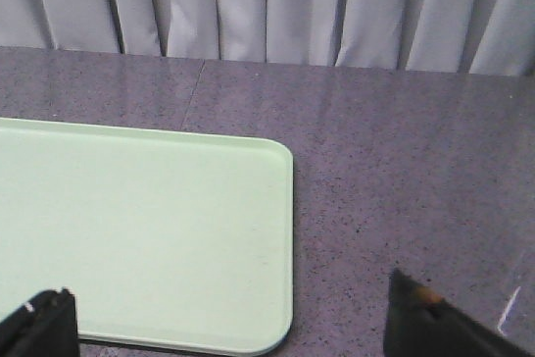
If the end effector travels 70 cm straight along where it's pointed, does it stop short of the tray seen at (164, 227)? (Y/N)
N
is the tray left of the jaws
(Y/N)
Y
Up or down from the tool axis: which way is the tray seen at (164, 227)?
down
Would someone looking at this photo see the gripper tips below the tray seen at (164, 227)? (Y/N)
Y
